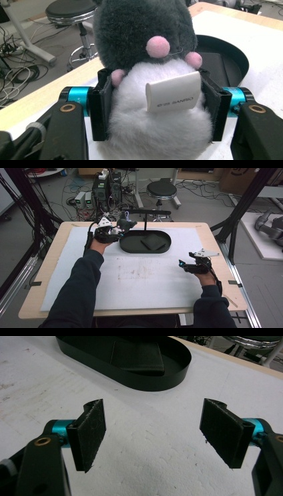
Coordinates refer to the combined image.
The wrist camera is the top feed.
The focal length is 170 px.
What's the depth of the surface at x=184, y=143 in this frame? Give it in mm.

81 millimetres

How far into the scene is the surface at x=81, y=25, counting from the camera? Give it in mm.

942 millimetres

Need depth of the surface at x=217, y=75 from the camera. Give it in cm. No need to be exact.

29 centimetres

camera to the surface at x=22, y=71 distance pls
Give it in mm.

1298 millimetres

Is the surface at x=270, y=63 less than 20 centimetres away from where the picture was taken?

Nope

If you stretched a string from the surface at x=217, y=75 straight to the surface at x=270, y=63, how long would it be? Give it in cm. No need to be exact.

14 centimetres

